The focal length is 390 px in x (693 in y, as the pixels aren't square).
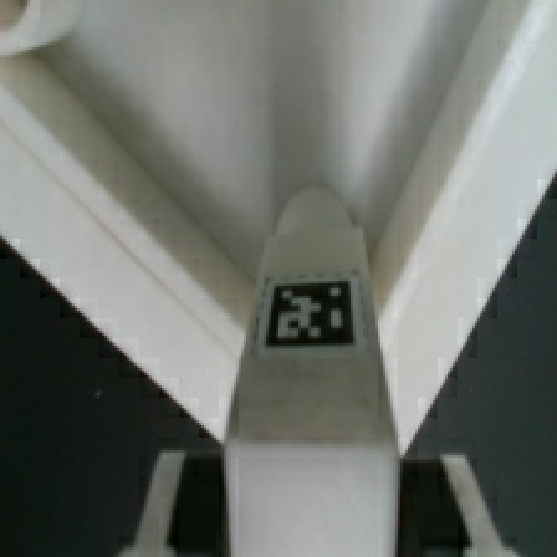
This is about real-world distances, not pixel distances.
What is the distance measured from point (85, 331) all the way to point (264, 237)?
0.270 ft

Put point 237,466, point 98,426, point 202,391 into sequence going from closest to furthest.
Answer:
point 237,466 < point 202,391 < point 98,426

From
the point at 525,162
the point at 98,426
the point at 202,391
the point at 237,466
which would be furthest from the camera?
the point at 98,426

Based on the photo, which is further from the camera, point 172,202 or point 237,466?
point 172,202

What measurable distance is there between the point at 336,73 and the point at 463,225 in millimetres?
51

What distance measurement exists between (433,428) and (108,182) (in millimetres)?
142

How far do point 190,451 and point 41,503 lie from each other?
78 mm

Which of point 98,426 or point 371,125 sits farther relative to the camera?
point 98,426

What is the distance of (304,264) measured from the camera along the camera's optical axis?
0.10 metres

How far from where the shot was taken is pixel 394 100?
14.0 centimetres

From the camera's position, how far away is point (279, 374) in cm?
7.4

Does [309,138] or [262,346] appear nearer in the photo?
[262,346]

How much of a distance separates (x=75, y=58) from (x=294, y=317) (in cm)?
10.7

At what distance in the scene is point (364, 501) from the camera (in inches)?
2.60

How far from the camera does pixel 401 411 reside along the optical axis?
13.8cm

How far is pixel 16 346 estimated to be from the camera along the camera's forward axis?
0.17 meters

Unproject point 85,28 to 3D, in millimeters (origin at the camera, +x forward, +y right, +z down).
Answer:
(140, -70, -49)

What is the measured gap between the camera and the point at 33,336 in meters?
0.17

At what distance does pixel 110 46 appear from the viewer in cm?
14.1

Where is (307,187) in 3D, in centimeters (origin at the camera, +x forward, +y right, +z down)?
(14.8, 0.9, -1.8)

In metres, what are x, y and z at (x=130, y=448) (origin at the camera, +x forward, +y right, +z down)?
(0.182, -0.070, 0.045)

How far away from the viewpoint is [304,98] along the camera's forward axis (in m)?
0.14

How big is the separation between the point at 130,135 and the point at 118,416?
7.5 centimetres
